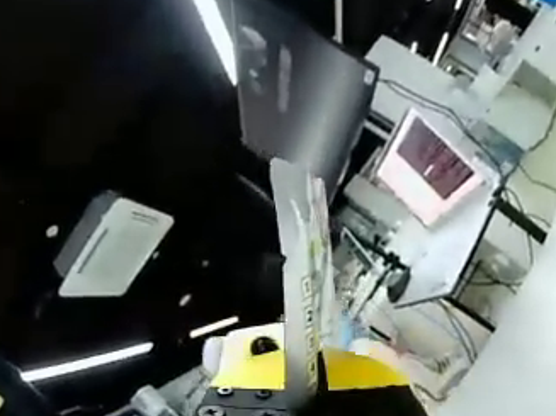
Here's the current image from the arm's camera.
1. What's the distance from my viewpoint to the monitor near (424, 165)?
approximately 77.6 cm
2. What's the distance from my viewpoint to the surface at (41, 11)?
approximately 141.1 cm
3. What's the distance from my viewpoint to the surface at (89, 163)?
approximately 239.5 cm
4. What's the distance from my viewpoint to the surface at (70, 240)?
approximately 251.0 cm
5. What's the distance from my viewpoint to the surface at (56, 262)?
approximately 251.0 cm
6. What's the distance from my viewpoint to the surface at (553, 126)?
approximately 279.3 cm
